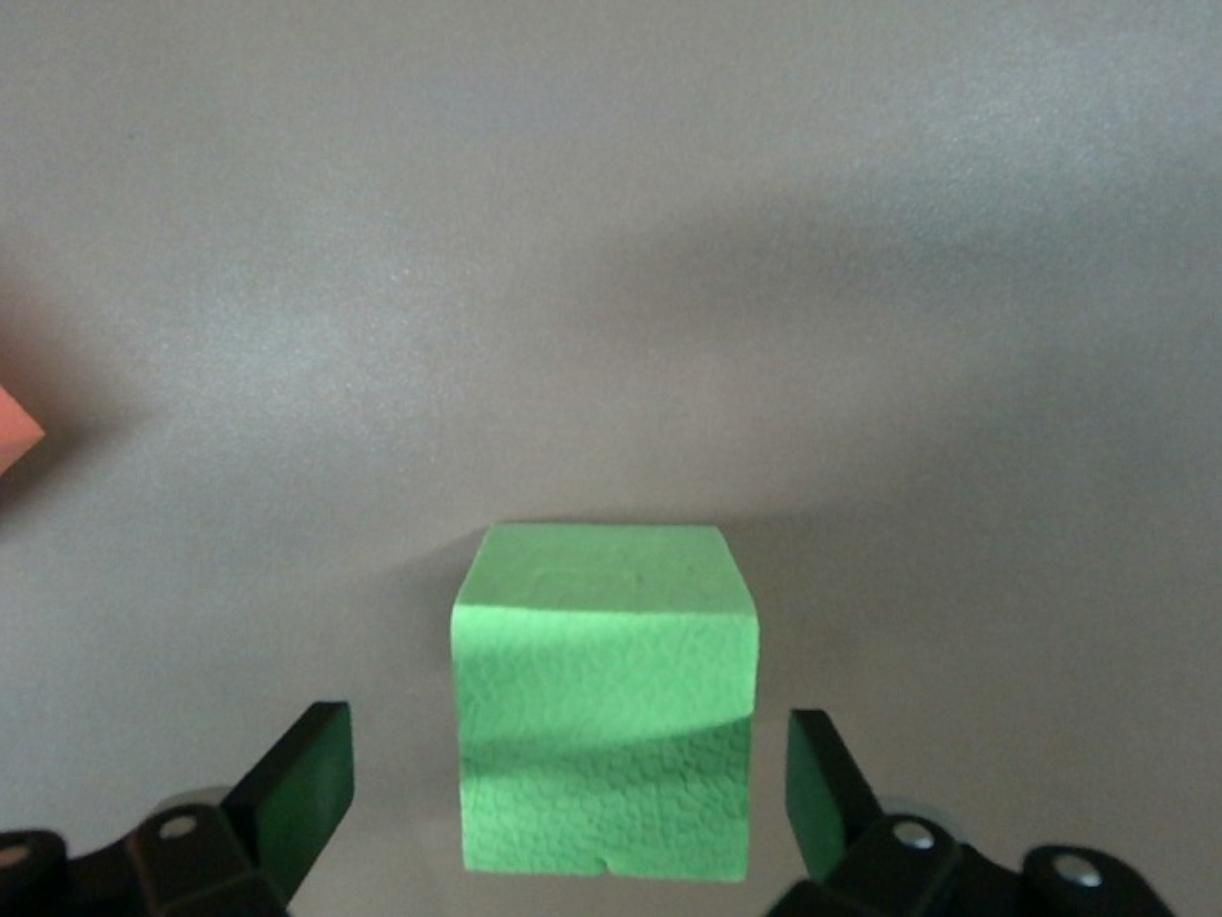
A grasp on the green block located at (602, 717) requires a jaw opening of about 5.9 cm.
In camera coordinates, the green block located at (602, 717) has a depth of 14.6 cm.
